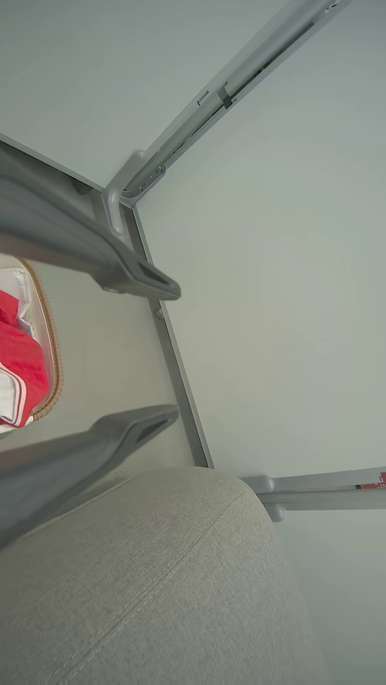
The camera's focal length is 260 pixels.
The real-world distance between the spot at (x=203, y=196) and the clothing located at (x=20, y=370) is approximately 24.0 inches.
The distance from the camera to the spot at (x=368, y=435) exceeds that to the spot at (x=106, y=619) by 12.2 inches.
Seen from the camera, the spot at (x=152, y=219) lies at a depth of 31.4 inches.
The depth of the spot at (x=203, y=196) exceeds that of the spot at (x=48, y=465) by 24.9 inches.
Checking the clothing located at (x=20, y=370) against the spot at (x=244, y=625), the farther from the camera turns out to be the clothing located at (x=20, y=370).
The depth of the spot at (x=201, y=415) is 27.7 inches.
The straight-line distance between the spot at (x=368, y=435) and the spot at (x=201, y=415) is 14.9 inches.
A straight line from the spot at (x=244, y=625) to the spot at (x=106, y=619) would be 5.5 inches long.
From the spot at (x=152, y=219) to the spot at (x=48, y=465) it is 33.3 inches.
